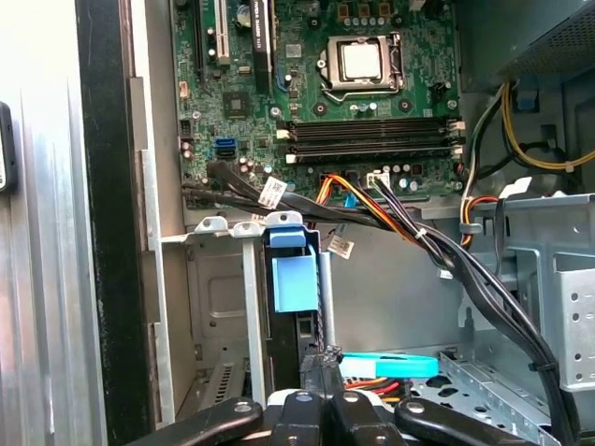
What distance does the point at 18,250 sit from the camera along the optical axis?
31.5 centimetres

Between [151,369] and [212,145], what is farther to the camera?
[212,145]

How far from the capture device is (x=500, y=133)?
0.34 meters

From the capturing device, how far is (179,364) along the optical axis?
0.842 feet

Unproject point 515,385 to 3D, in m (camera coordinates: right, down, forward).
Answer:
(0.167, 0.124, 0.278)

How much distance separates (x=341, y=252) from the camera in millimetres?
278

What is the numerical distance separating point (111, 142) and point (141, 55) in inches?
1.65

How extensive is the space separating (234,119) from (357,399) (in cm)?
25.6

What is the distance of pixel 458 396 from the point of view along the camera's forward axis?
0.27m

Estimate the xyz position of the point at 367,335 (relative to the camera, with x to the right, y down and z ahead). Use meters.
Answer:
(0.064, 0.104, 0.340)

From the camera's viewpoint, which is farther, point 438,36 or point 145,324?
point 438,36

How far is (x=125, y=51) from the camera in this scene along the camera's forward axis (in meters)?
0.16

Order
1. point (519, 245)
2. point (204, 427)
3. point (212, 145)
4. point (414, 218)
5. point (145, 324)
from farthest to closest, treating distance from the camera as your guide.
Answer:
1. point (414, 218)
2. point (212, 145)
3. point (519, 245)
4. point (145, 324)
5. point (204, 427)

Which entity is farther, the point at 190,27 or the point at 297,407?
the point at 190,27

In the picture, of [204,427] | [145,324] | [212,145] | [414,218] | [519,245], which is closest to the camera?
[204,427]

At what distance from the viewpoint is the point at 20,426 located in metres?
0.32

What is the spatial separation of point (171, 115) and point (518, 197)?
0.27m

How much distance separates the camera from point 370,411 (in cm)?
9.9

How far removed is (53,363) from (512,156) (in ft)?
1.41

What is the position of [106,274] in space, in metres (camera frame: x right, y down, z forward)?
(-0.079, 0.021, 0.151)

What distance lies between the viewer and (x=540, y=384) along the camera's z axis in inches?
9.94

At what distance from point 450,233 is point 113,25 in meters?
0.30

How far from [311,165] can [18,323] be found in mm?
287
